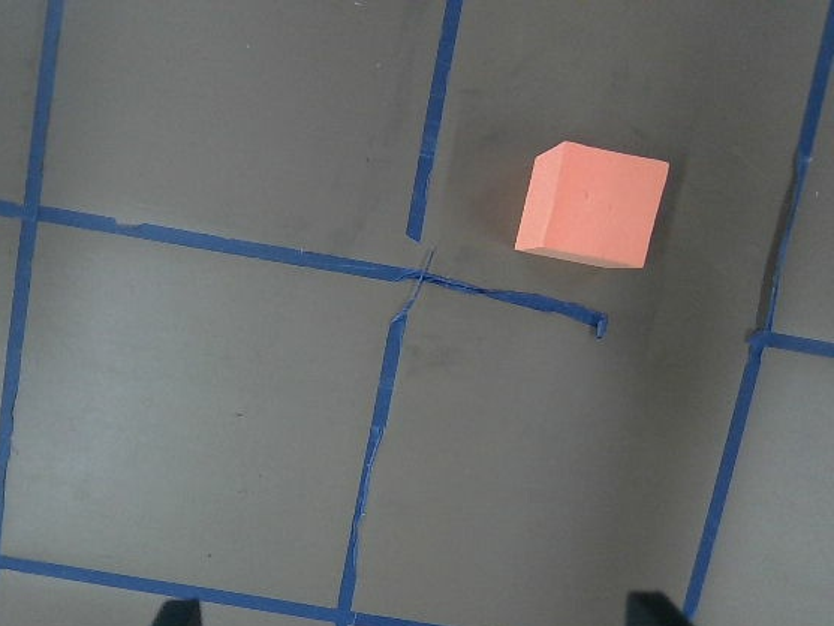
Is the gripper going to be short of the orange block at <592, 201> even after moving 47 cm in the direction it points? No.
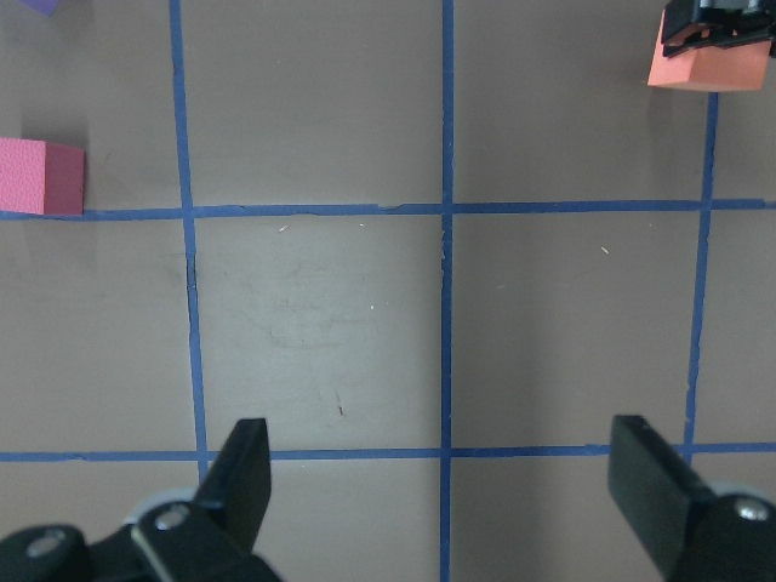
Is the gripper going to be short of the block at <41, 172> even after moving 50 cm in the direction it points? No.
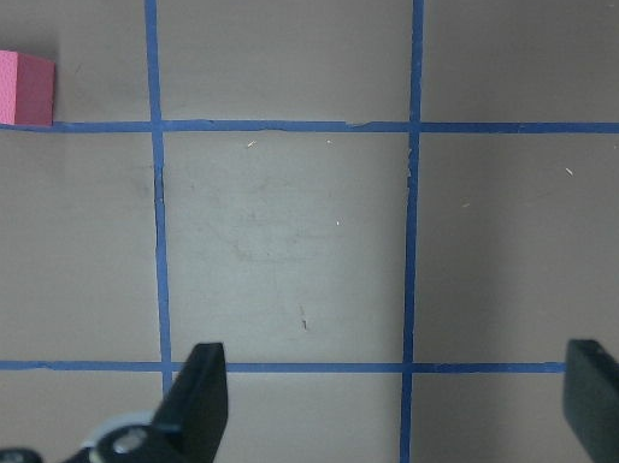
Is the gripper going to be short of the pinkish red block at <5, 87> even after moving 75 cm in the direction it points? No.
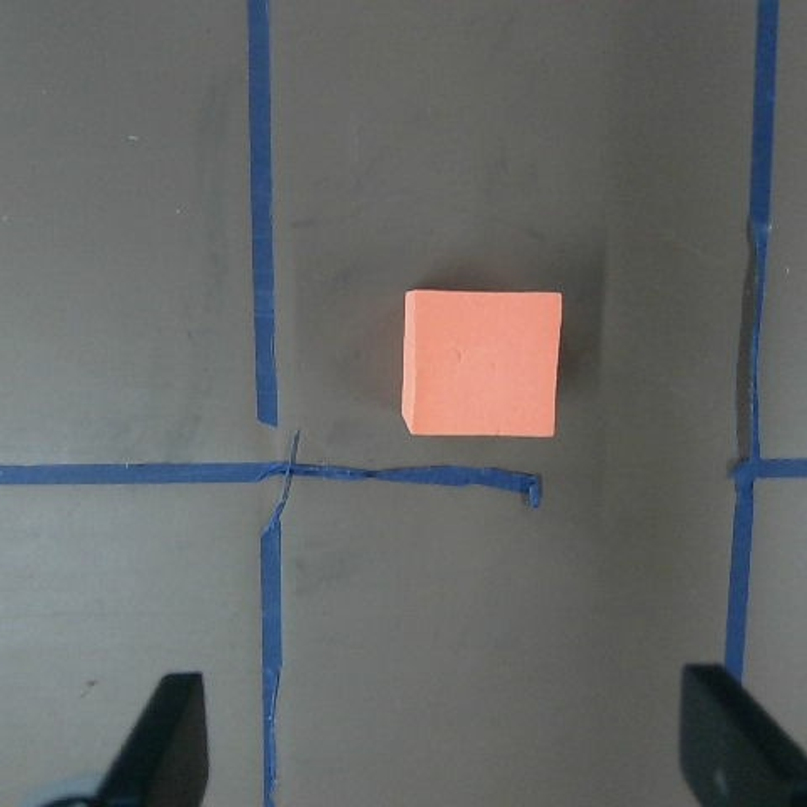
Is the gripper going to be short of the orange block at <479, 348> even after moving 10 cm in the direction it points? Yes.
